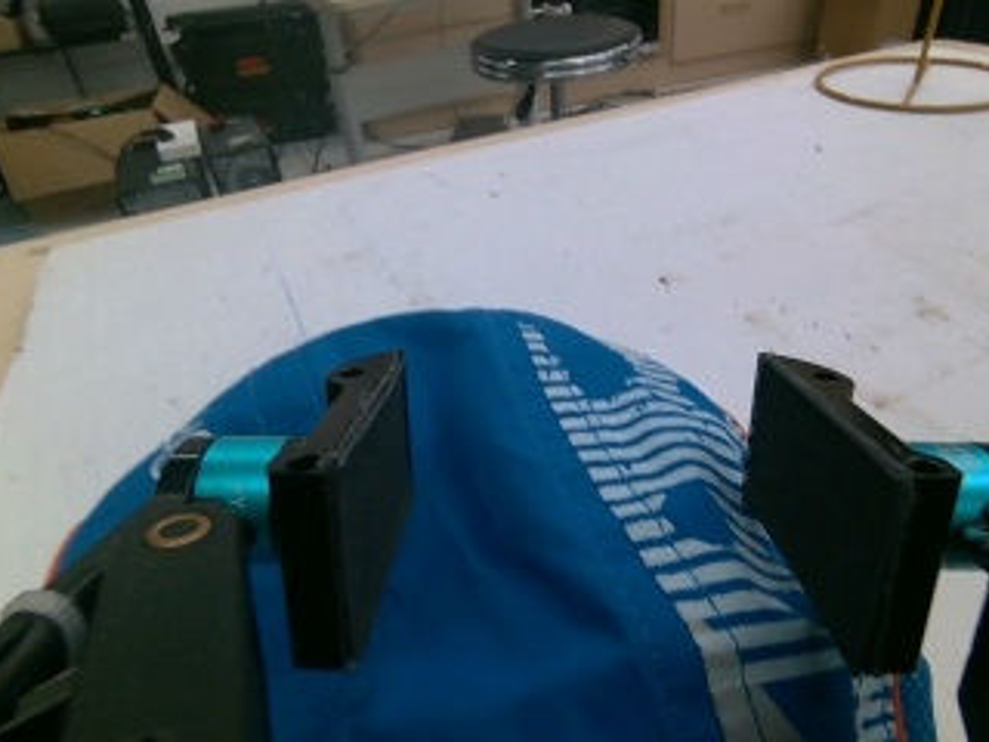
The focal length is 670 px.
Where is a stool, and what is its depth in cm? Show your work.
Pixel: (545, 51)
Endpoints: (479, 75), (632, 60)
Size in the image = sqrt((632 - 479)**2 + (75 - 60)**2) = 154 px
Actual size ~ 27.4 cm
Distance from the camera = focal length * actual size / size in the image = 670 * 27.4 / 154 = 119.2 cm
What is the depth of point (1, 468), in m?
0.26
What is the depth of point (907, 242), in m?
0.34
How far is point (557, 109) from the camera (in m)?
1.32
